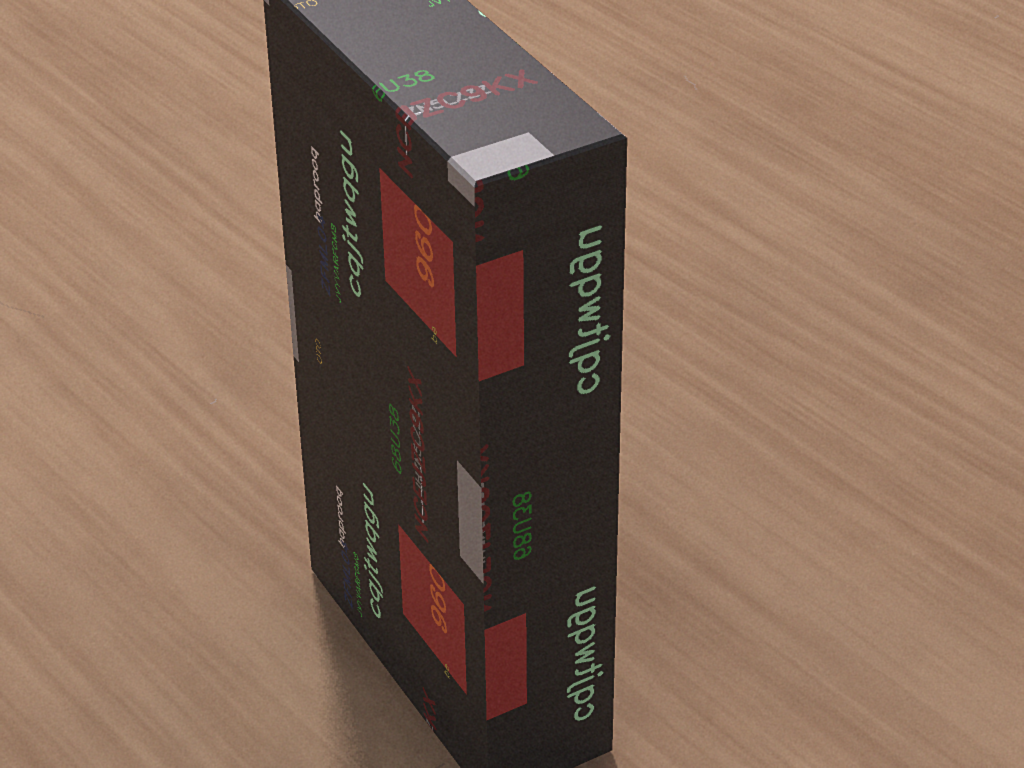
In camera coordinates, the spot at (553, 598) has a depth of 533 millimeters.
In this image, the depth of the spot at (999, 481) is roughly 656 millimeters.
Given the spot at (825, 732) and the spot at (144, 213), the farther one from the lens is the spot at (144, 213).
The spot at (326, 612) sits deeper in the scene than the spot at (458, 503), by 101 millimeters.
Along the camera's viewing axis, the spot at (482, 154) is 461 millimeters out.
